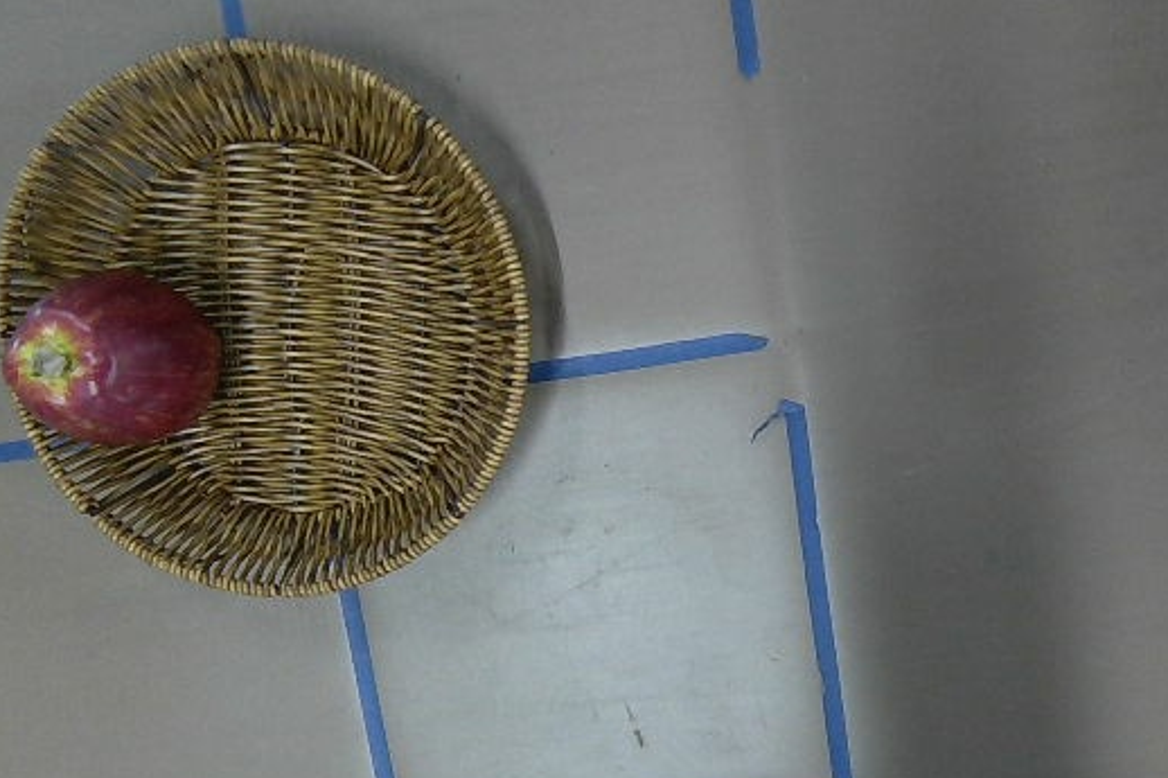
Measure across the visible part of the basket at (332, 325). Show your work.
True span ≈ 25.0 cm
Opposite edges: (196, 45), (332, 590)
Apparent span = √((332 - 196)² + (590 - 45)²) = 562 px
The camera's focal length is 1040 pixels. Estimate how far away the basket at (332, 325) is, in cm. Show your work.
Depth = focal length · true span / apparent span = 1040 · 25.0 / 562 = 46.3 cm
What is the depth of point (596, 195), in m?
0.491
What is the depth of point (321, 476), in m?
0.508
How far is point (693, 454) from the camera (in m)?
0.506
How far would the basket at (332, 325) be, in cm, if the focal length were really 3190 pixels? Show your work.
Depth = focal length · true span / apparent span = 3190 · 25.0 / 562 = 141.9 cm
